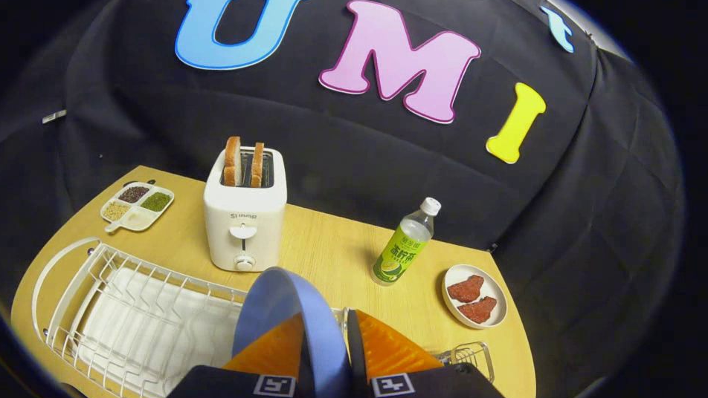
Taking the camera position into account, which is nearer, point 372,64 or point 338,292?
point 338,292

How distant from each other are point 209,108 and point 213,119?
3.5 cm

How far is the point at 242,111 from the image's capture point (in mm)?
485

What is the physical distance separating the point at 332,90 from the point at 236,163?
0.295m

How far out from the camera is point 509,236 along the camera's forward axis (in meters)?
0.872

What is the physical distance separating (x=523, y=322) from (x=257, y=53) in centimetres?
133.7

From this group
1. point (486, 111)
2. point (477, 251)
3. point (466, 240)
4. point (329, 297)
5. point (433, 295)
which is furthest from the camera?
point (466, 240)

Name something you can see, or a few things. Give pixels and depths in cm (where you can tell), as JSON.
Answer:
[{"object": "white wire dish rack", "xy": [129, 310]}, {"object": "bottle", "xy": [404, 244], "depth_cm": 37.9}]

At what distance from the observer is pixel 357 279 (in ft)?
1.405

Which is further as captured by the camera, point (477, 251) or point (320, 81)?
point (477, 251)

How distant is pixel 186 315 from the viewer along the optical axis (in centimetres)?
24.2

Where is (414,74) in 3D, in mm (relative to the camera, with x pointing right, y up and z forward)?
(145, 333, 484)

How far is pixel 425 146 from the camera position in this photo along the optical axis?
598 millimetres

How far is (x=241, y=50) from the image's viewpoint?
39.6 centimetres

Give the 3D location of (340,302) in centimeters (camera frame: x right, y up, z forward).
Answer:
(-1.9, -19.7, 37.0)

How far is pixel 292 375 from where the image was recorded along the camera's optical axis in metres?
0.066

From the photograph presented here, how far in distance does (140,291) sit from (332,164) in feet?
1.703

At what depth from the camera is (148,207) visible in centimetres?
36.6
